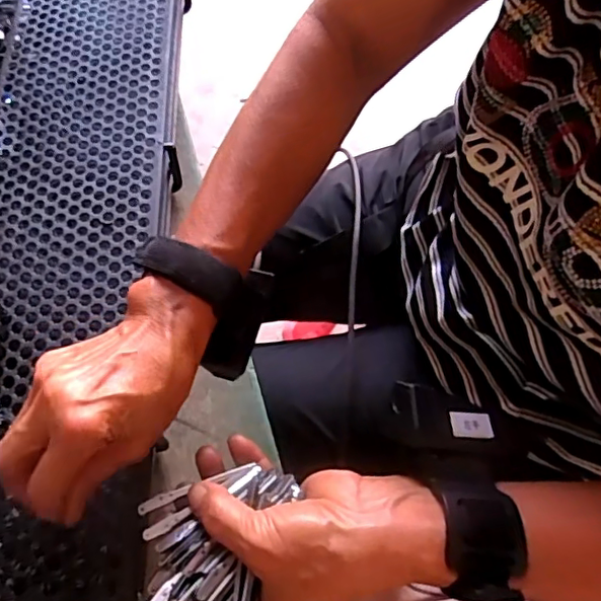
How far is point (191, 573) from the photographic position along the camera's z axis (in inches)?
11.55

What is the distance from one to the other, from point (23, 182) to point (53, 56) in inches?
4.84

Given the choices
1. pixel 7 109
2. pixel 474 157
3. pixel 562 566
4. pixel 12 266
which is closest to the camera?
pixel 562 566

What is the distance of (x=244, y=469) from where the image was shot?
33.4 centimetres

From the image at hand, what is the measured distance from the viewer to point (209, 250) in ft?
1.056

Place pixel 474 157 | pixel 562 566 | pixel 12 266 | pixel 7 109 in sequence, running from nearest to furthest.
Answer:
pixel 562 566, pixel 474 157, pixel 12 266, pixel 7 109

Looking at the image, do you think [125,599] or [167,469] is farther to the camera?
[167,469]

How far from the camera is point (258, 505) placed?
0.314 meters

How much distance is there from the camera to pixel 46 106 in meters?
0.429

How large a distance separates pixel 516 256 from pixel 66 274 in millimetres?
284

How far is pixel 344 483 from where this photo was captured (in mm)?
304

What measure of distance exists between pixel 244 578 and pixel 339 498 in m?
0.058

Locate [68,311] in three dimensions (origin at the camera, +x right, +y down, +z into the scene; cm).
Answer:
(-15.6, 0.7, 37.2)

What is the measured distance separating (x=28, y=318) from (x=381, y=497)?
0.800 feet

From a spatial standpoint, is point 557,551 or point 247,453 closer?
point 557,551

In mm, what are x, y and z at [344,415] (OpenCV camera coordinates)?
(32, 88, 474)

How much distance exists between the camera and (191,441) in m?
0.414

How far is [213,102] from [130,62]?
0.798m

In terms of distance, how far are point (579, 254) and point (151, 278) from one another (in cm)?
21.4

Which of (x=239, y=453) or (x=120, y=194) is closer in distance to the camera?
(x=239, y=453)

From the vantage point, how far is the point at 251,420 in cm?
42.3

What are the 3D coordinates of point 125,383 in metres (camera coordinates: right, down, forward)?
(-0.088, 0.041, 0.284)

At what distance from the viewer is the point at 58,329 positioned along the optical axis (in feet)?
1.203
